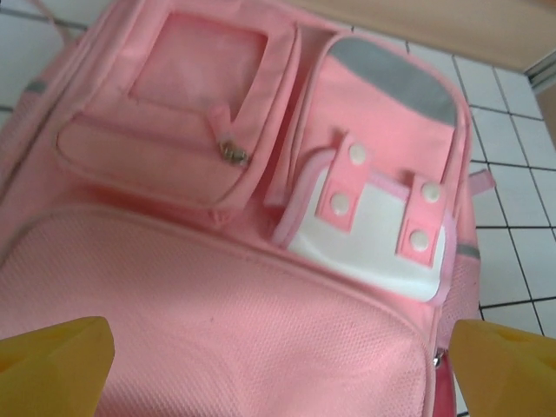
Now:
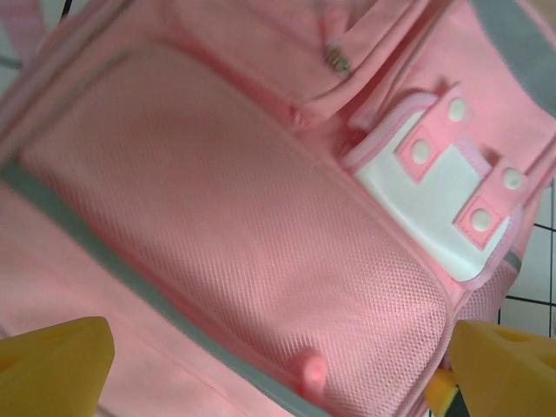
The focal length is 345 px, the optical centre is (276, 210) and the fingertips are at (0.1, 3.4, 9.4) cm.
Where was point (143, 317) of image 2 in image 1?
out of view
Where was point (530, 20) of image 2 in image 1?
[388, 52]
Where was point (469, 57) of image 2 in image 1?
[351, 103]
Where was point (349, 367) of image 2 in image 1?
out of view
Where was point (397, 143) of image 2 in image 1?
[315, 205]
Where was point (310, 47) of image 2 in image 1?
[204, 149]
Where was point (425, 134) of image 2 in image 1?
[337, 186]
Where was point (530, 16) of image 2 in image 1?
[386, 48]
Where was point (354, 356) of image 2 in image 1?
out of view
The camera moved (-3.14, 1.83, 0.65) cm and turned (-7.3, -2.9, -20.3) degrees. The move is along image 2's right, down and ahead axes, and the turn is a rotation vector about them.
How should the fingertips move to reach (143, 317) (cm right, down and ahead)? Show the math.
Match in image 1: out of view, so can't triangulate
Depth by eye ≈ 14.6 cm
Right of the camera = (x − centre x) × depth / focal length = (143 − 276) × 14.6 / 345 = -5.6 cm
Down from the camera = (y − centre y) × depth / focal length = (317 − 210) × 14.6 / 345 = 4.5 cm
Offset = (right, down, depth) − fingertips = (-5.6, 4.5, 14.6) − (0.1, 3.4, 9.4) = (-5.7, 1.1, 5.2) cm
If I closed now, would that point be between the fingertips? no
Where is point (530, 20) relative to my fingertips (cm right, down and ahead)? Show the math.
Match in image 1: (388, 52)
Lens distortion: small
Corrected for the turn = (388, 52) rotated by (7.3, 2.9, 20.3) degrees = (476, 50)
Shift in x = 476 − 530 = -54 px
Pixels from centre = 476 − 276 = 200 px
Depth = (focal length × move right − pixels from centre × move ahead) / shift = (345 × (-3.14) − 200 × 0.65) / (-54) = (-1083.3 − 130) / (-54) = -1213.3 / (-54) = 22.5 cm
Right of the camera ≈ 16.8 cm
Down from the camera ≈ -12.6 cm
Offset = (right, down, depth) − fingertips = (16.8, -12.6, 22.5) − (0.1, 3.4, 9.4) = (16.7, -16.0, 13.1) cm
If I closed now, would that point be between the fingertips? no
